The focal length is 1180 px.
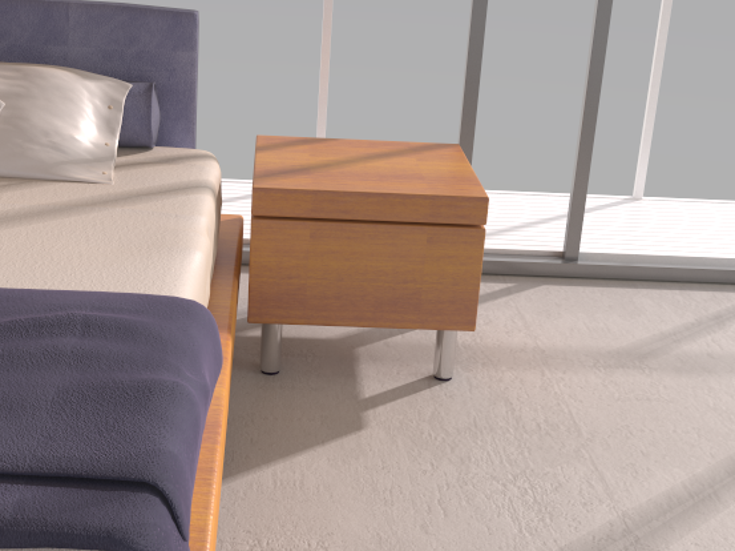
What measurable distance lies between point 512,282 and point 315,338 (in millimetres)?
888

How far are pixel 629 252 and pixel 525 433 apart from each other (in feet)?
4.60

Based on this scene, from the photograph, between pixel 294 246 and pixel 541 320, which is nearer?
pixel 294 246

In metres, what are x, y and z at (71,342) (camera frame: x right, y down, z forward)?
(-0.51, 0.11, 2.00)

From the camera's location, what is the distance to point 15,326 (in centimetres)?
204

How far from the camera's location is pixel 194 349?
210 cm

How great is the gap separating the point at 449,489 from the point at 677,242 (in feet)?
6.53

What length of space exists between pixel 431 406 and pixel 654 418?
61 centimetres

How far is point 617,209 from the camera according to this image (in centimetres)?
480

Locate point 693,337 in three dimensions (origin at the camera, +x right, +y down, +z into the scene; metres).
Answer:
(1.03, 0.20, 3.80)

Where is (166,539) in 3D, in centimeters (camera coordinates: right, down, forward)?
(-27, 36, 160)

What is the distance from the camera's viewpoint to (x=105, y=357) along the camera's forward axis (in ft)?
6.45

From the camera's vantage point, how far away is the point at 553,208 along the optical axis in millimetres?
4758

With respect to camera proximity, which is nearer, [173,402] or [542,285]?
[173,402]

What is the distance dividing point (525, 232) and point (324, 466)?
72.0 inches

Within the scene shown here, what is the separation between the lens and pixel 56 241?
258cm

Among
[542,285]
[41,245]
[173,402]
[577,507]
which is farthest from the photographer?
[542,285]

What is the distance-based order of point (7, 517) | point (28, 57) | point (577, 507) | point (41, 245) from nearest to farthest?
point (7, 517) < point (41, 245) < point (577, 507) < point (28, 57)

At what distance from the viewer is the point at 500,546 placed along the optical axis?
103 inches

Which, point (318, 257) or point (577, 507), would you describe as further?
point (318, 257)

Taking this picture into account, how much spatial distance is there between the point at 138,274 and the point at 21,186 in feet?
2.21

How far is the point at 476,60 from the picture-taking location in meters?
3.92

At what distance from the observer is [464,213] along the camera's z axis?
10.3 feet
